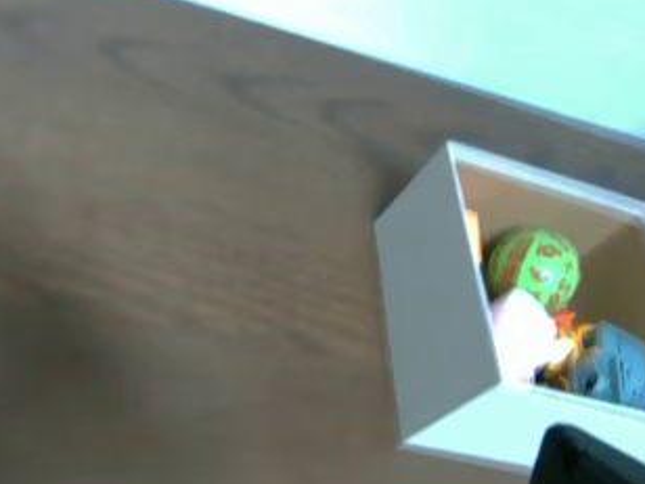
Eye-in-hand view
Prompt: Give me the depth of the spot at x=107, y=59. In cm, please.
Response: Close to 54 centimetres.

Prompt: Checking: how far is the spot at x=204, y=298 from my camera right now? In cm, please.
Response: 45 centimetres, roughly.

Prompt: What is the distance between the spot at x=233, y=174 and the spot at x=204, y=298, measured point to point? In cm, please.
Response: Just about 12 centimetres.

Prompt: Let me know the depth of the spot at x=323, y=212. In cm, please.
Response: Around 55 centimetres.

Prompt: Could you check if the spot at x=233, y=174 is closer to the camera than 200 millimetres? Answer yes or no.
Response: No.

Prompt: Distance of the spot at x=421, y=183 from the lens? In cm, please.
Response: 51 centimetres or so.

